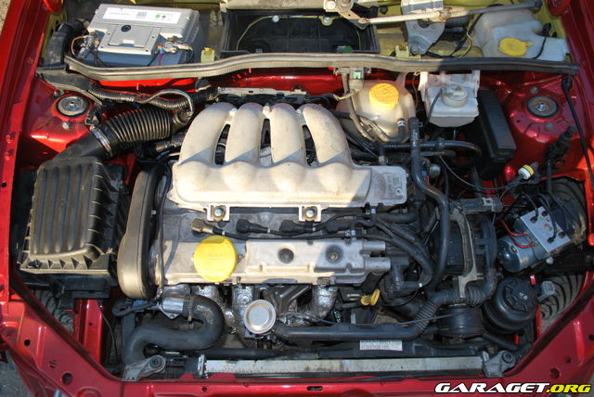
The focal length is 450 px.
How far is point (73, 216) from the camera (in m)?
0.895
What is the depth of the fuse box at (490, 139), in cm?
104.0
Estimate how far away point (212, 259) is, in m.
0.794
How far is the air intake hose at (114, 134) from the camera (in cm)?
96.5
